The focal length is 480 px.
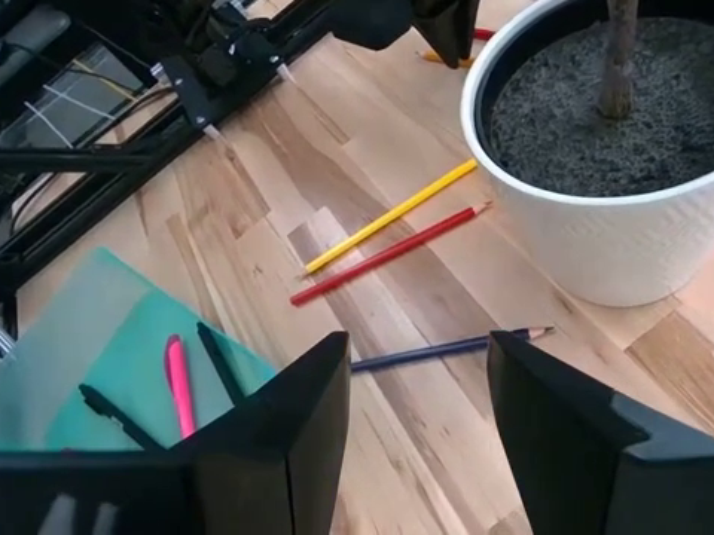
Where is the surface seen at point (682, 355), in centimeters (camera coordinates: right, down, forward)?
(17.9, 4.9, 25.5)

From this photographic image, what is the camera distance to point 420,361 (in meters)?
0.322

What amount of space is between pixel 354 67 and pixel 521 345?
47.4 cm

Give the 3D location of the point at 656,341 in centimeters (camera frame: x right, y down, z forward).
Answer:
(17.0, 4.2, 26.4)

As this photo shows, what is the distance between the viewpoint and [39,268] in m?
0.595

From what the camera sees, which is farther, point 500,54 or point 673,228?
point 500,54

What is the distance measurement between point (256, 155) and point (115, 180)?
19.3cm

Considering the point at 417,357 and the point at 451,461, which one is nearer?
the point at 451,461

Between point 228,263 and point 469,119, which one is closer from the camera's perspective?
point 469,119

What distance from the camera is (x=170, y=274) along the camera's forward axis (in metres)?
0.483

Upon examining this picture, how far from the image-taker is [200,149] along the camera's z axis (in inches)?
22.29

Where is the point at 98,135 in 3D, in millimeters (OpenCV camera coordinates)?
(-365, -187, 696)

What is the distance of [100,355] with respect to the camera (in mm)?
466

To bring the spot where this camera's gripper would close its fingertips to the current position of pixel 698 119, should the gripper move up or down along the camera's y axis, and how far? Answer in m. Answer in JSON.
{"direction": "up", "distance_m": 0.080}

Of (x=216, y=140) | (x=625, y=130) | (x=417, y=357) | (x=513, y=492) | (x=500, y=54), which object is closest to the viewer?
(x=625, y=130)

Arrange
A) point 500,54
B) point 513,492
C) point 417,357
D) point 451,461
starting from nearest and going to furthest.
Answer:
point 500,54 < point 513,492 < point 451,461 < point 417,357

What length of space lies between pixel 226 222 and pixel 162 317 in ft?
0.356

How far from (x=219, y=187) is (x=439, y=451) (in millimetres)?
357

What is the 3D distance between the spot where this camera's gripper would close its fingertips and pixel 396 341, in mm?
232

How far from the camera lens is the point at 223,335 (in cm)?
40.4

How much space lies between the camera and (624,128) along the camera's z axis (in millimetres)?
204

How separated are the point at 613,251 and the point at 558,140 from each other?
56 millimetres

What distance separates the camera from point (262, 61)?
0.549 m

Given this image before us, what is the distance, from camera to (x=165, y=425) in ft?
1.284

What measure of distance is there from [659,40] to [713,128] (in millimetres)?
57

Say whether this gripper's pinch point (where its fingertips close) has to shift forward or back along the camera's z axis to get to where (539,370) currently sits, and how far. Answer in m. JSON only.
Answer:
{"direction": "back", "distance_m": 0.026}

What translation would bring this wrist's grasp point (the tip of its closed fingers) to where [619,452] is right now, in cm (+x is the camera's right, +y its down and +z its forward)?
(1.7, 0.4, -5.1)
